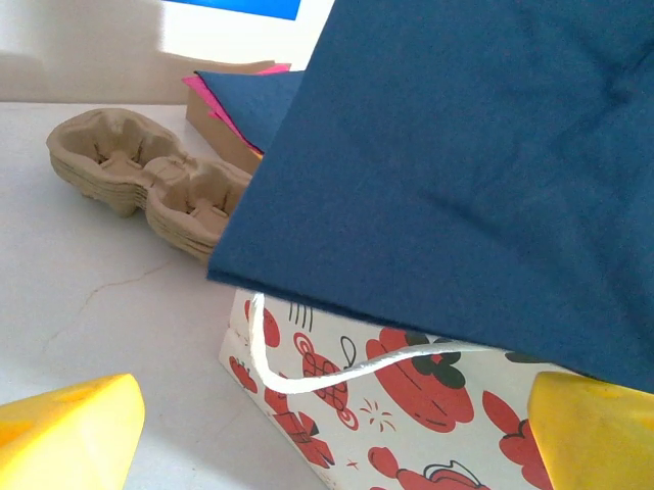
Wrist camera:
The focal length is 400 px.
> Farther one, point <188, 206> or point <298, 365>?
Point <188, 206>
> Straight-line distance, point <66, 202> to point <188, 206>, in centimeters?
12.3 cm
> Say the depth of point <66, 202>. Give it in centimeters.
40.8 cm
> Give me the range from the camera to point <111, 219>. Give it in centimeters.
41.2 cm
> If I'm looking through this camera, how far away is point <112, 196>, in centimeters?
37.3 cm
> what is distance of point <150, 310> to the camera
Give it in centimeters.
36.1 cm
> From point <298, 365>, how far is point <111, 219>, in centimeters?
27.9 cm
